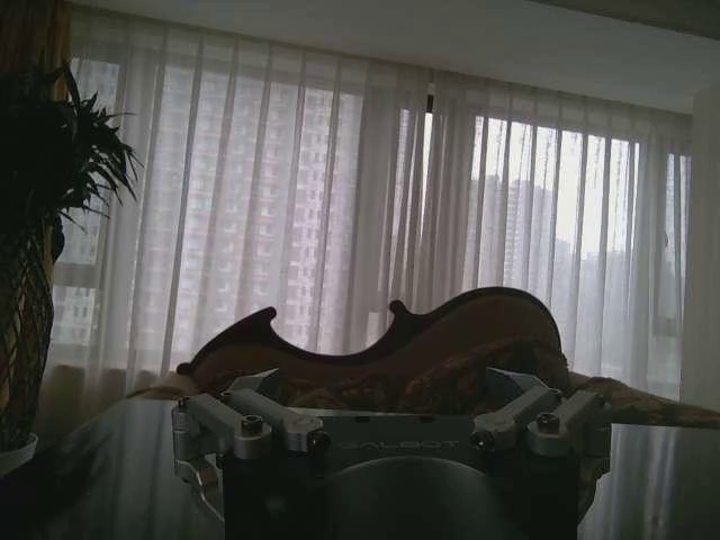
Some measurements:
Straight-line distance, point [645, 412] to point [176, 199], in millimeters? about 2236 mm
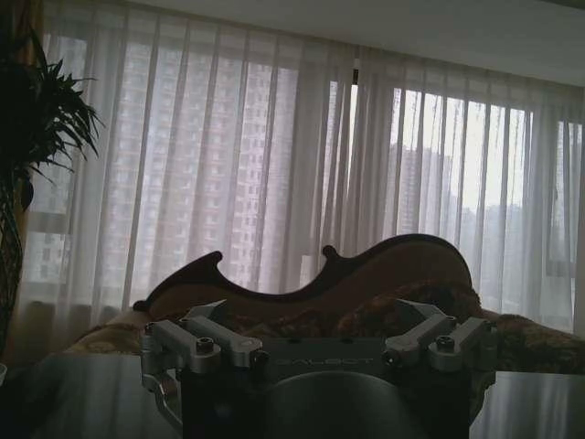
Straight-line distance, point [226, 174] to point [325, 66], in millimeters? about 983 mm
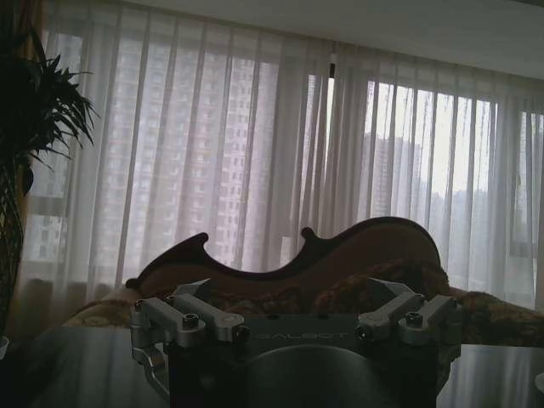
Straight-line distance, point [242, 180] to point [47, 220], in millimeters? about 1253 mm
